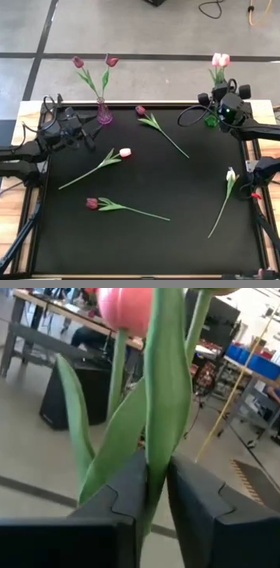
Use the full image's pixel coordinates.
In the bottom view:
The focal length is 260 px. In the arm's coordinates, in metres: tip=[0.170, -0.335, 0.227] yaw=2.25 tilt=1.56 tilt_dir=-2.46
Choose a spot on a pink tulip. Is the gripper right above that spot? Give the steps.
Pink tulip: pixel (164, 397)
Going straight down, the gripper lands at: (162, 463)
Error right in the image ≈ -0.012 m
Error up in the image ≈ -0.006 m, ignoring height (the point only appears above the landing spot because of the viewpoint)
Image right, in the arm's axes = (cos(yaw), sin(yaw)) = (cos(2.25), sin(2.25)) = (-0.628, 0.778)
Image up, in the arm's axes = (-sin(yaw), cos(yaw)) = (-0.778, -0.628)
Move = error right × image right + error up × image up = -0.012 × (-0.628, 0.778) + (-0.006) × (-0.778, -0.628) = (0.012, -0.006) m
Target = tip + move = (0.170, -0.335) + (0.012, -0.006) = (0.182, -0.341) m
Distance to move = √(0.012² + (-0.006)²) = 0.013 m
Lined up (within 0.02 m)? 0.013 < 0.02, so yes
